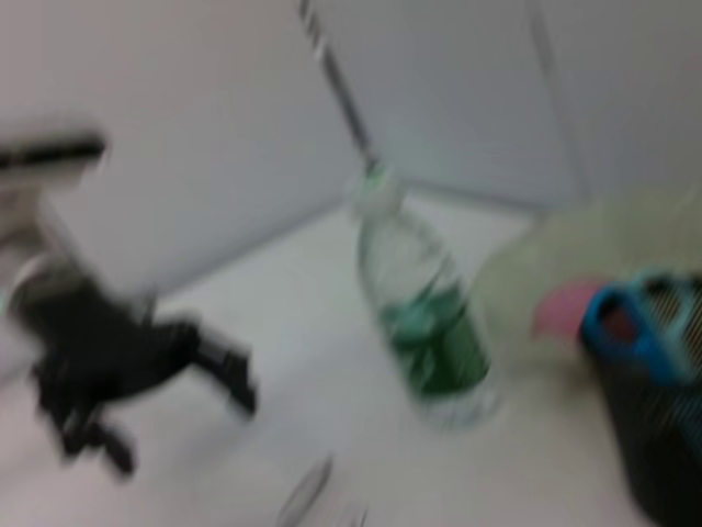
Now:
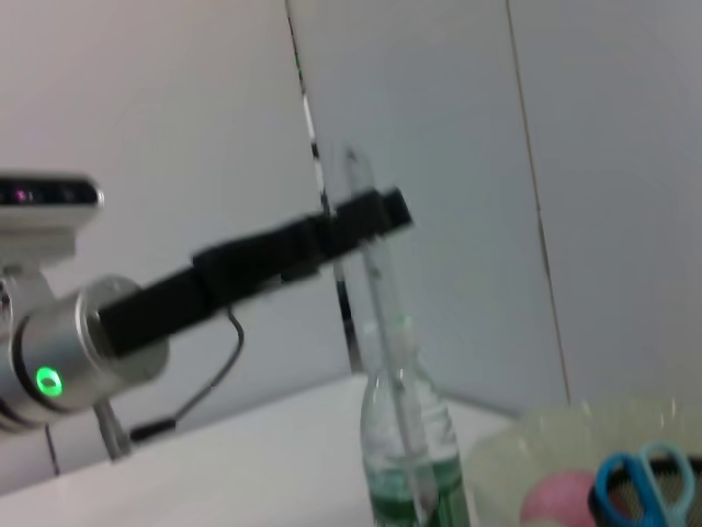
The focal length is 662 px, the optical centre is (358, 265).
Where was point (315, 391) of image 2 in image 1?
[338, 206]
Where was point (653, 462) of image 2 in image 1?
[650, 284]
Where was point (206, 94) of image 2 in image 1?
out of view
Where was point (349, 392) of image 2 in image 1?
hidden
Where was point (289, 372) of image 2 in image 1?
[309, 192]
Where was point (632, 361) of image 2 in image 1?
[649, 144]
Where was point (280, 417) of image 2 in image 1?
[306, 240]
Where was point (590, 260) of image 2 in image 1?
[599, 38]
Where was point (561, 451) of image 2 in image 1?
[574, 250]
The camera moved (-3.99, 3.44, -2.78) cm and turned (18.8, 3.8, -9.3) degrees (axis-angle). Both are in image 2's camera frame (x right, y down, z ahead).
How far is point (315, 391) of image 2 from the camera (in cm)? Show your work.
Same point in image 1: (338, 206)
Lens distortion: small
Corrected for the turn = (338, 206) rotated by (-18.8, -3.8, 9.3) degrees = (285, 419)
Disparity in x = 285 - 315 = -30 px
Pixels from centre = 285 - 358 = -73 px
Depth = (focal length * move right - pixels from centre * move ahead) / disparity = (662 * (-3.99) - (-73) * (-2.78)) / (-30) = (-2641.38 - 202.94) / (-30) = -2844.32 / (-30) = 94.8 cm
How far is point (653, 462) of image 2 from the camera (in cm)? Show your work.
Same point in image 1: (650, 284)
Lens distortion: small
Corrected for the turn = (650, 284) rotated by (-18.8, -3.8, 9.3) degrees = (594, 555)
Disparity in y = 555 - 462 = 93 px
Pixels from centre = 555 - 265 = 290 px
Depth = (focal length * move down - pixels from centre * move ahead) / disparity = (662 * 3.44 - 290 * (-2.78)) / 93 = (2277.28 - (-806.2)) / 93 = 3083.48 / 93 = 33.2 cm
